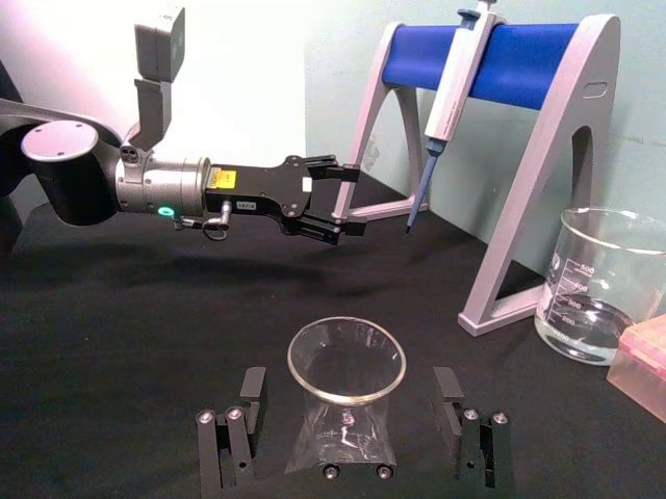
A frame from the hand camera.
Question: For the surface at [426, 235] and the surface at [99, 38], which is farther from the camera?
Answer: The surface at [99, 38]

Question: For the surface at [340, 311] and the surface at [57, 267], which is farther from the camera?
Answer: The surface at [57, 267]

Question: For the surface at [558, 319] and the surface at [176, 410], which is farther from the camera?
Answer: The surface at [558, 319]

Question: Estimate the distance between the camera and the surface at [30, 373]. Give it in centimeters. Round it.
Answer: Approximately 34 centimeters

